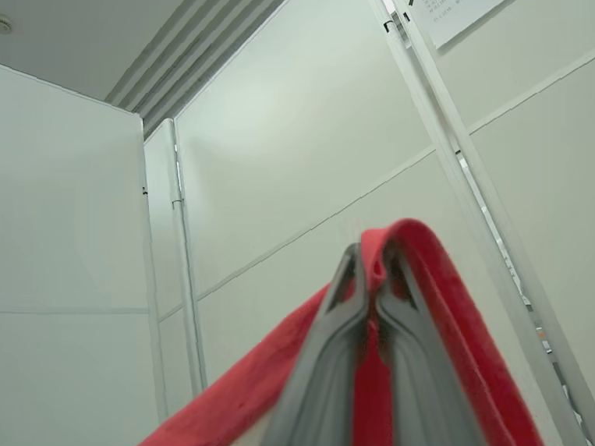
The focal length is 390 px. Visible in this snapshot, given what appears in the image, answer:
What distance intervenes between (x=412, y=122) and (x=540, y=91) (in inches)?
11.69

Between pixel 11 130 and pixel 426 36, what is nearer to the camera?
pixel 426 36

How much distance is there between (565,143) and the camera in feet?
2.145

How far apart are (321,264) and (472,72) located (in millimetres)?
602

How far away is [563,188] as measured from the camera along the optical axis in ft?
2.102

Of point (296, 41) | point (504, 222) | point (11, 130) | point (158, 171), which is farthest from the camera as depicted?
point (158, 171)

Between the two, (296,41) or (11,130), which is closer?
(11,130)

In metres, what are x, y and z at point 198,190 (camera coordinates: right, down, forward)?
(-0.355, -0.118, 1.465)

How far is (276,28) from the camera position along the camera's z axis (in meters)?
1.320

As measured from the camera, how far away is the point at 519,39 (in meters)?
0.774

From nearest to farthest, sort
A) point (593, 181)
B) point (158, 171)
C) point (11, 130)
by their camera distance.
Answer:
point (593, 181), point (11, 130), point (158, 171)

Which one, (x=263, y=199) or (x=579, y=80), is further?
(x=263, y=199)

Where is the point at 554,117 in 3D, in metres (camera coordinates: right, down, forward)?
(0.502, -0.209, 0.677)

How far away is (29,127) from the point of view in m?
1.087

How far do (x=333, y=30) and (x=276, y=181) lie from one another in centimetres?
50.9

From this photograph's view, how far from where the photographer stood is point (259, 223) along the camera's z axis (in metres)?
1.213

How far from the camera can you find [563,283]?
60.8cm

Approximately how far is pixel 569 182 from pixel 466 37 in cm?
45.4

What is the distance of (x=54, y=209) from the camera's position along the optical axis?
3.501 ft

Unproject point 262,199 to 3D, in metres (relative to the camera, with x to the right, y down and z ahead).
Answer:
(-0.107, -0.072, 1.229)

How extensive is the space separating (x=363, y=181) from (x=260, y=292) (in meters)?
0.448

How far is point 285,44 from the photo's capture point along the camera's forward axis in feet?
4.387

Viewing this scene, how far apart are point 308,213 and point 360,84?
394mm
